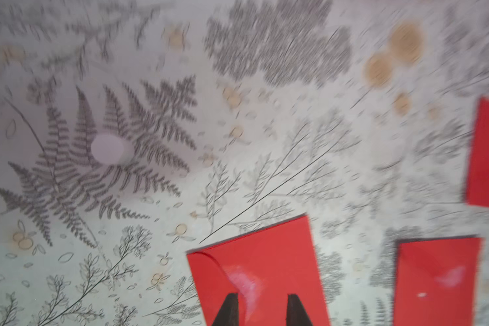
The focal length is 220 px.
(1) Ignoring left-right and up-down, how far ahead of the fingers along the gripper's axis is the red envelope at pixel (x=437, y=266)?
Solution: It's 10.0cm.
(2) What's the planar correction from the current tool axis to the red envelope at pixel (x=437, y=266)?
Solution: Go 17.4cm right and 9.2cm down.
